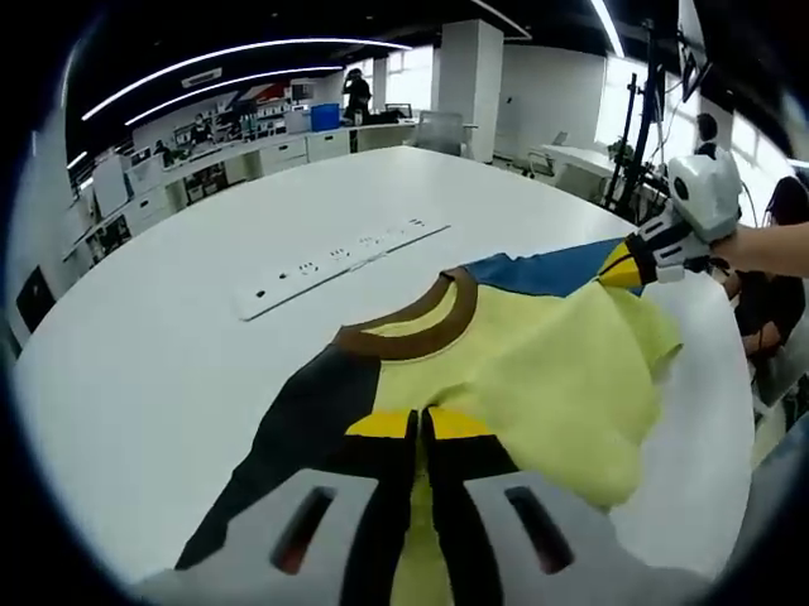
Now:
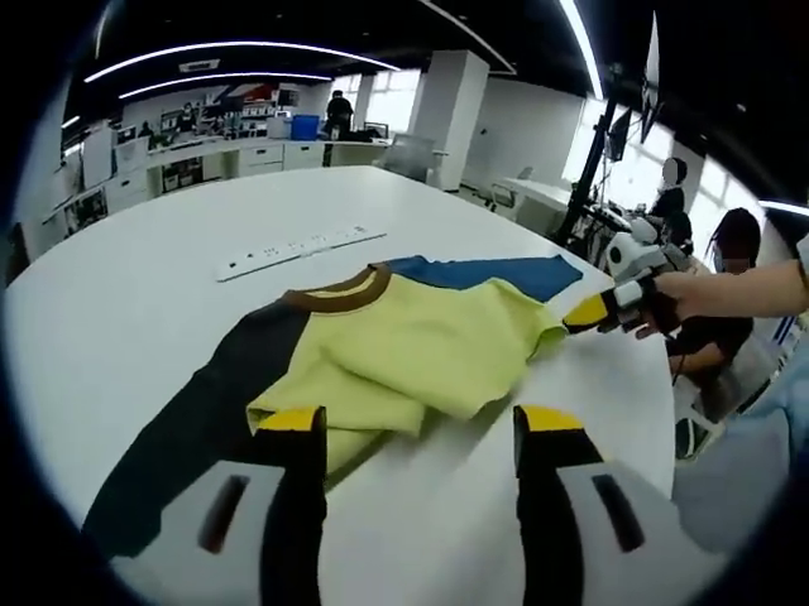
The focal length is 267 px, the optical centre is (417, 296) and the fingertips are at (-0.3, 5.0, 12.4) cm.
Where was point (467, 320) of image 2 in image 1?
[582, 343]
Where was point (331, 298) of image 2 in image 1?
[406, 336]
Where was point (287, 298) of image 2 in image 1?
[342, 341]
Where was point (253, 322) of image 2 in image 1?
[305, 387]
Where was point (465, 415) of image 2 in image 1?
[616, 502]
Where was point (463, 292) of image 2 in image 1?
[568, 299]
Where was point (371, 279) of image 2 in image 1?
[451, 296]
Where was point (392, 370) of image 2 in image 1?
[509, 437]
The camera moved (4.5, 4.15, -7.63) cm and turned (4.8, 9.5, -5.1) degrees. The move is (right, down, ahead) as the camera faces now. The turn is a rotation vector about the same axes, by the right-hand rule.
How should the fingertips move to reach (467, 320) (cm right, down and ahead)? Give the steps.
Match in image 1: (582, 343)
Lens distortion: too large to triangulate
Estimated depth: about 28.4 cm
Right of the camera = (x - centre x) * depth / focal length = (467 - 417) * 28.4 / 267 = 5.3 cm
Down from the camera = (y - centre y) * depth / focal length = (320 - 296) * 28.4 / 267 = 2.6 cm
From the fingertips = (right, down, depth) - fingertips = (5.3, 2.6, 28.4) - (-0.3, 5.0, 12.4) = (5.6, -2.4, 16.0) cm
Between the fingers? no
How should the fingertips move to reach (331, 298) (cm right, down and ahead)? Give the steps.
Match in image 1: (406, 336)
Lens distortion: small
Without the rotation = (406, 336) rotated by (-4.8, -9.5, 5.1) degrees = (356, 357)
Disparity in y = 357 - 298 = 59 px
Pixels from centre = 357 - 296 = 61 px
Depth = (focal length * move down - pixels from centre * move ahead) / disparity = (267 * 4.15 - 61 * (-7.63)) / 59 = (1108.05 - (-465.43)) / 59 = 1573.48 / 59 = 26.7 cm
Right of the camera: about -8.9 cm
Down from the camera: about 0.2 cm
From the fingertips = (right, down, depth) - fingertips = (-8.9, 0.2, 26.7) - (-0.3, 5.0, 12.4) = (-8.6, -4.8, 14.3) cm
Between the fingers? no
